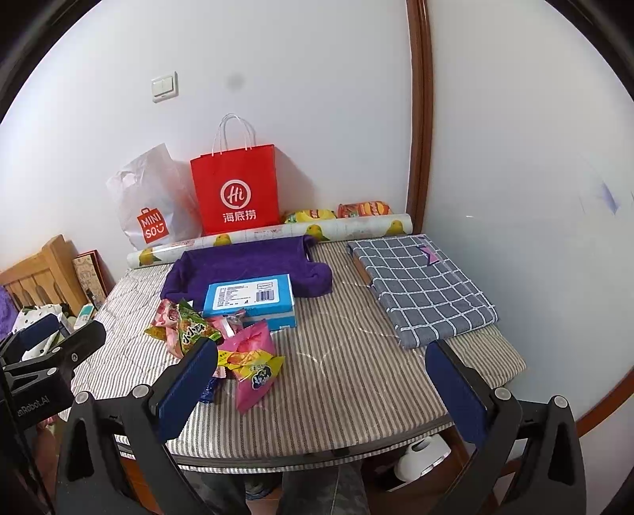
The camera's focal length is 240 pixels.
[request] What is the distance between point x=361, y=337 and point x=125, y=259, measured point to point (mm)?
[reply] 922
[request] How far is point x=441, y=356 to point x=230, y=75 (mm)?
[reply] 791
[request] Estimate the distance from the camera to point x=350, y=439. Use mm.
[reply] 251
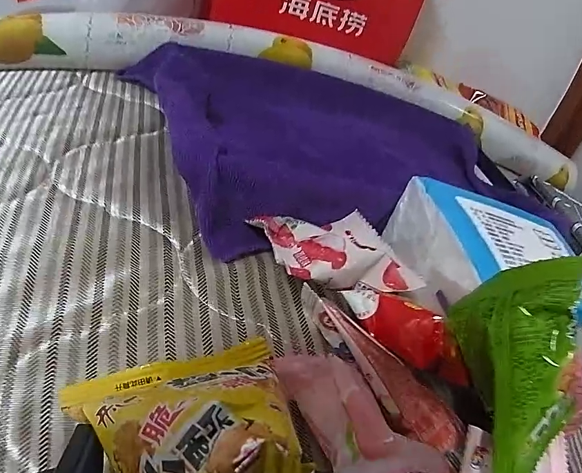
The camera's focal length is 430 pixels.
[request] What is the distance between point x=36, y=85 and point x=218, y=344, measured point to point (mm)?
[reply] 285
[request] How far is point x=354, y=465 to point x=322, y=278 (mm)?
[reply] 83
[request] Estimate the distance from the camera to point x=404, y=179. Use mm.
[reply] 348
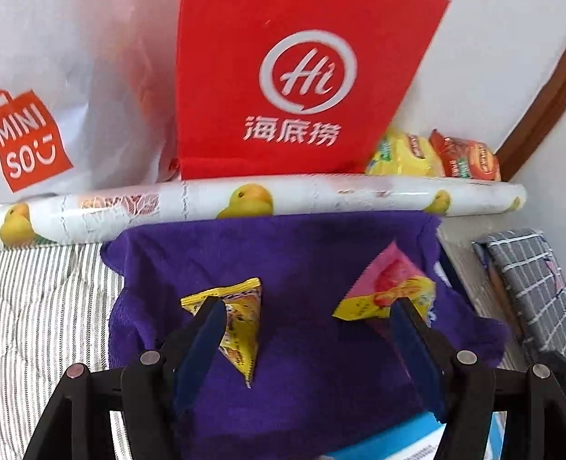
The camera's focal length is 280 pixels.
[request] What is the distance between point x=248, y=389 and point x=320, y=247, measured point to point (mm)?
[reply] 157
[request] How far is point x=379, y=455 to point x=144, y=18 (mm)?
[reply] 411
[request] Estimate the distance from the camera to point x=248, y=389. Use mm.
[reply] 196
